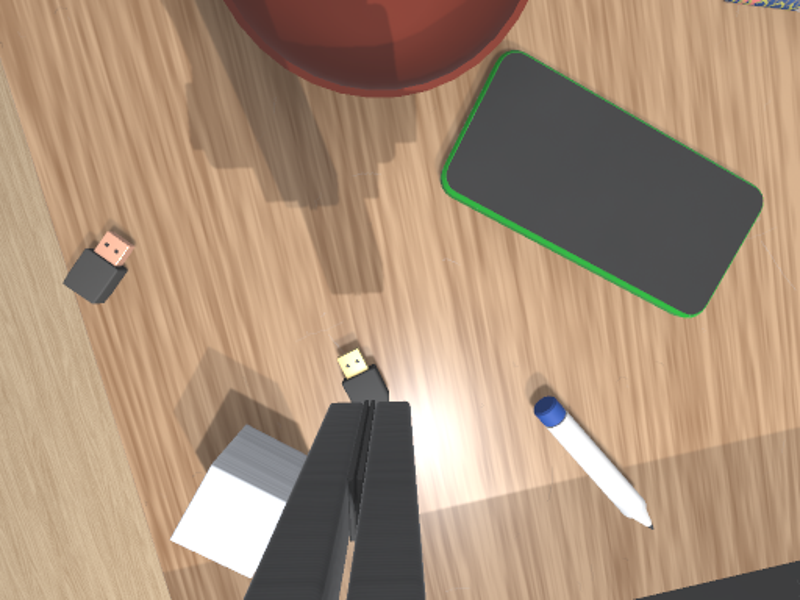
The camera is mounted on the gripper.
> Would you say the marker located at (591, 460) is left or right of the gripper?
right
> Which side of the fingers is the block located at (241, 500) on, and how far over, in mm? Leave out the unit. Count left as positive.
58
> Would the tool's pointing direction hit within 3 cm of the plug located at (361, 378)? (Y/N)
Y
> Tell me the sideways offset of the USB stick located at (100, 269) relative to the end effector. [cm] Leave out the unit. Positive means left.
13.2
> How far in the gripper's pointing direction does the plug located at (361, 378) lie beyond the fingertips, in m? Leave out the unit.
0.064
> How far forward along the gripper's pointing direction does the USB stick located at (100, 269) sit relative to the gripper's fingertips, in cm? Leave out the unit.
6.3
